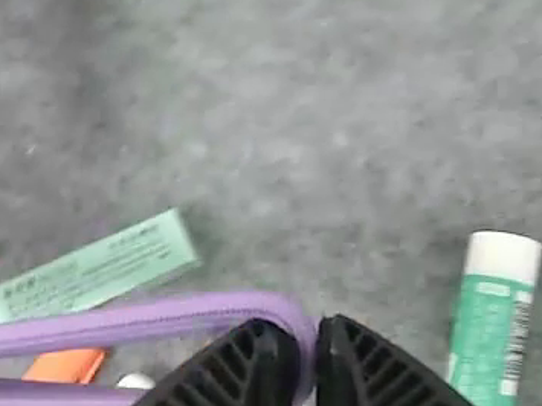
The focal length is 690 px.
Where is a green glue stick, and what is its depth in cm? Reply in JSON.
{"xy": [492, 327], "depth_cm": 18.5}
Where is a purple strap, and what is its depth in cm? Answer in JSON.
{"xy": [92, 321], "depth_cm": 13.0}
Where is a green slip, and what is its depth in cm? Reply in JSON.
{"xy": [83, 269], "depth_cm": 18.4}
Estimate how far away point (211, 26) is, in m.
0.218
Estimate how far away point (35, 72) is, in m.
0.212
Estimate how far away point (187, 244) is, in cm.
18.8
